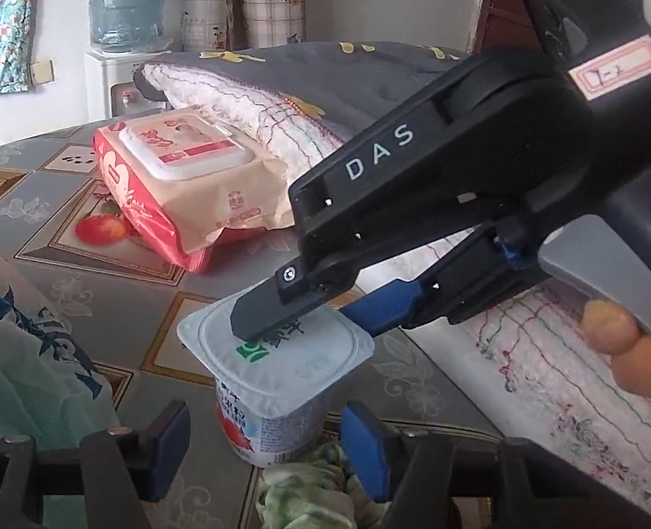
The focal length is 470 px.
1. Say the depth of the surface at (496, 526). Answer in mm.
62
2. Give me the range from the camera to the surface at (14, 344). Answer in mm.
149
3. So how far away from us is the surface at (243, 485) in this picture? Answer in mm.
188
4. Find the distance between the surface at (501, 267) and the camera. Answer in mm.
173
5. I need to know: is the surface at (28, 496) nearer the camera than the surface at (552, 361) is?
yes
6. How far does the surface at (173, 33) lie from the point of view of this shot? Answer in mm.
1541
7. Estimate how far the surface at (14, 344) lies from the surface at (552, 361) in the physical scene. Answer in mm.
239
